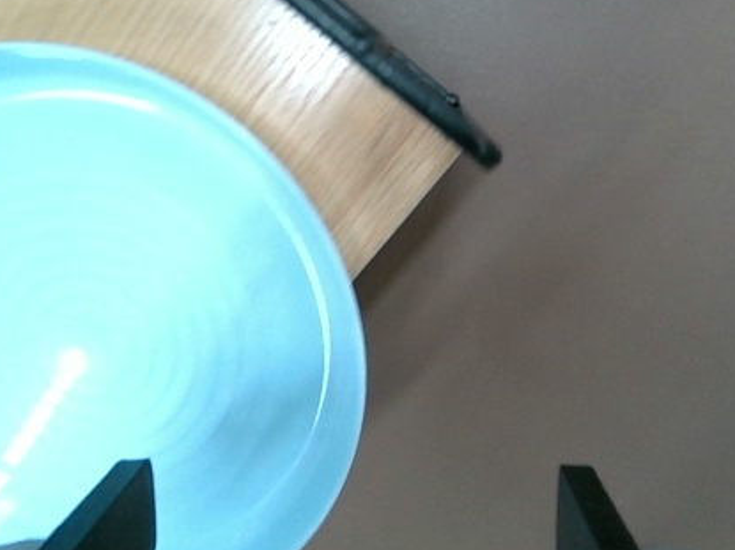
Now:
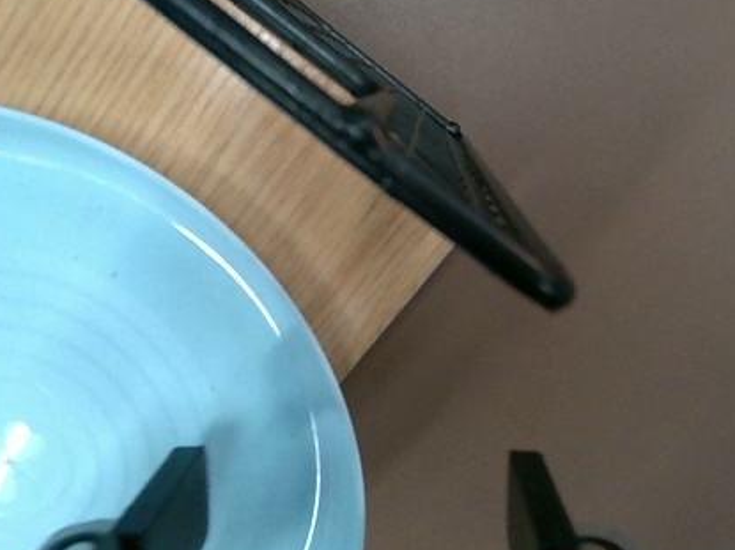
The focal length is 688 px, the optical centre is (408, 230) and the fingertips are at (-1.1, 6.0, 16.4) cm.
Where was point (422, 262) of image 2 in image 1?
[416, 187]
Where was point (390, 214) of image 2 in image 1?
[391, 149]
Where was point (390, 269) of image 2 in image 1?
[390, 193]
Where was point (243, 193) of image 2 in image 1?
[276, 128]
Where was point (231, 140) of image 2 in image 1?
[266, 86]
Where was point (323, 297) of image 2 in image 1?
[337, 213]
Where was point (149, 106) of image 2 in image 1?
[203, 58]
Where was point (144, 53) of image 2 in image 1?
[200, 16]
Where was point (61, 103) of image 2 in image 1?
[135, 53]
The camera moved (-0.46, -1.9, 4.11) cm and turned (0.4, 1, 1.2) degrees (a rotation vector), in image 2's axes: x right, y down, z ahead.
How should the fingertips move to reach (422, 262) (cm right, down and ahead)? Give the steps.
Match in image 1: (416, 187)
Lens distortion: small
Corrected for the turn = (416, 187) rotated by (-0.4, -1, -1.2) degrees = (403, 192)
Shift in y = 192 - 262 = -70 px
Pixels from centre = 192 - 230 = -38 px
Depth = (focal length * move down - pixels from centre * move ahead) / shift = (688 * (-1.9) - (-38) * 4.11) / (-70) = (-1307.2 - (-156.18)) / (-70) = -1151.02 / (-70) = 16.4 cm
Right of the camera = (x - centre x) * depth / focal length = (422 - 408) * 16.4 / 688 = 0.3 cm
Down from the camera = (y - centre y) * depth / focal length = (262 - 230) * 16.4 / 688 = 0.8 cm
Offset = (right, down, depth) - fingertips = (0.3, 0.8, 16.4) - (-1.1, 6.0, 16.4) = (1.4, -5.2, 0.0) cm
If I closed now, would that point be between the fingertips? no
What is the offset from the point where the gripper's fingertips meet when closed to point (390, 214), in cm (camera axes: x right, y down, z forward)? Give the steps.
Match in image 1: (391, 149)
Lens distortion: small
Corrected for the turn = (391, 149) rotated by (-0.4, -1, -1.2) degrees = (377, 154)
Shift in y = 154 - 214 = -60 px
Pixels from centre = 154 - 230 = -76 px
Depth = (focal length * move down - pixels from centre * move ahead) / shift = (688 * (-1.9) - (-76) * 4.11) / (-60) = (-1307.2 - (-312.36)) / (-60) = -994.84 / (-60) = 16.6 cm
Right of the camera = (x - centre x) * depth / focal length = (390 - 408) * 16.6 / 688 = -0.4 cm
Down from the camera = (y - centre y) * depth / focal length = (214 - 230) * 16.6 / 688 = -0.4 cm
Offset = (right, down, depth) - fingertips = (-0.4, -0.4, 16.6) - (-1.1, 6.0, 16.4) = (0.7, -6.4, 0.2) cm
If I closed now, would that point be between the fingertips? no
